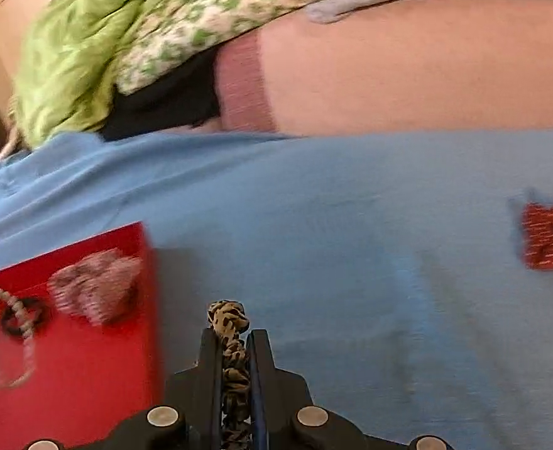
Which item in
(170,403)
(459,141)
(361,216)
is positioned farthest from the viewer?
(459,141)

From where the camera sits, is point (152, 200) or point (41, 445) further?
point (152, 200)

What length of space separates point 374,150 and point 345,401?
34.0cm

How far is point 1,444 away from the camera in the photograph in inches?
8.14

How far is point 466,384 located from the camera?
0.203m

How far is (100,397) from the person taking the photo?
24.2cm

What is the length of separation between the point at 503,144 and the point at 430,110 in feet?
0.405

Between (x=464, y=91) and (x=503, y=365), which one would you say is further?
(x=464, y=91)

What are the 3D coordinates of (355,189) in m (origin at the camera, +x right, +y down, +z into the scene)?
(0.086, -0.038, 0.408)

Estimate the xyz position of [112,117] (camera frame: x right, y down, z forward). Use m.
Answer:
(-0.311, -0.212, 0.678)

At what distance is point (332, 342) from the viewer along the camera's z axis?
0.256 m

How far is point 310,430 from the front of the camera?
2.87 inches

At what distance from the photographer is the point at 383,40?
494mm

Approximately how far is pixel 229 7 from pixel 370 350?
0.522 m

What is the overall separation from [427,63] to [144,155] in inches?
17.51

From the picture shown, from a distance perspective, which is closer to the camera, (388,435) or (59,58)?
(388,435)

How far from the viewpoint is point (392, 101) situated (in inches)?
20.45

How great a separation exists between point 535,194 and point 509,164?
67mm

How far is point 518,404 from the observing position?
180 mm

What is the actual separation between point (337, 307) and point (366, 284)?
3.1 cm

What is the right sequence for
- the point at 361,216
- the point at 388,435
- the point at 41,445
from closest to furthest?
the point at 41,445 → the point at 388,435 → the point at 361,216

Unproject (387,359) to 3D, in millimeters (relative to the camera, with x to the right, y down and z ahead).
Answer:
(74, 86, 234)

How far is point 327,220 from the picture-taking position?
14.69 inches
